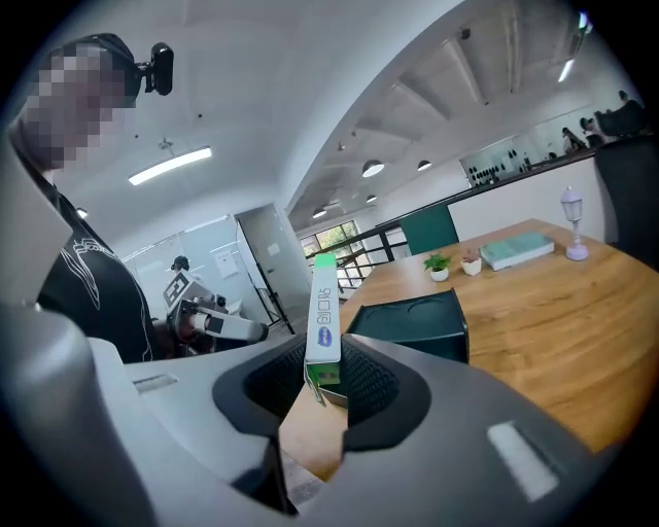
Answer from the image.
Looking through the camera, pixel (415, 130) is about 10.8 ft away.
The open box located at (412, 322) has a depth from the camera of 0.9 ft.
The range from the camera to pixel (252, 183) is 9.4 ft.
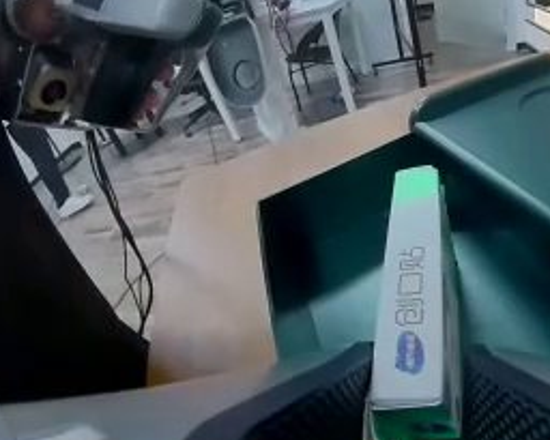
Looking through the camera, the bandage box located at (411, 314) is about 0.3 ft away.
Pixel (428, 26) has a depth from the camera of 9.1 ft.
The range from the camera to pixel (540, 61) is 0.5 ft.
